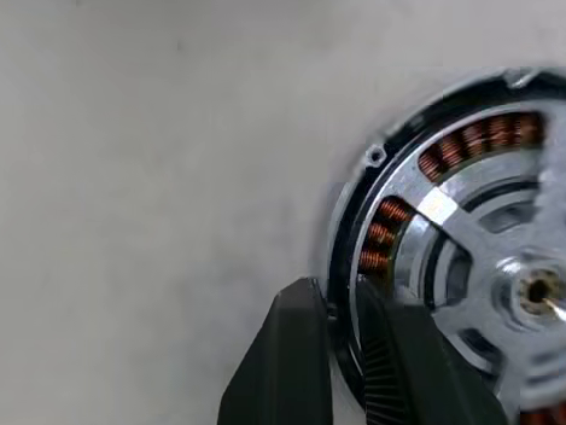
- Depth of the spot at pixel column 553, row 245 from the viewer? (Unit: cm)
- Looks like 10.4 cm.
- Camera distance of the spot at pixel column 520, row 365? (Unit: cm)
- Roughly 10.4 cm.
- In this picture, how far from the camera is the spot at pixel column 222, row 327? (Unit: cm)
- About 12.0 cm.
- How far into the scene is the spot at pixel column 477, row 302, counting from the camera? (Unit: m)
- 0.104 m from the camera.
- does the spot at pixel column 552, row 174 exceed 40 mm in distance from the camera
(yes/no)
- yes
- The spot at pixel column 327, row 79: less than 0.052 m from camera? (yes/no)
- no
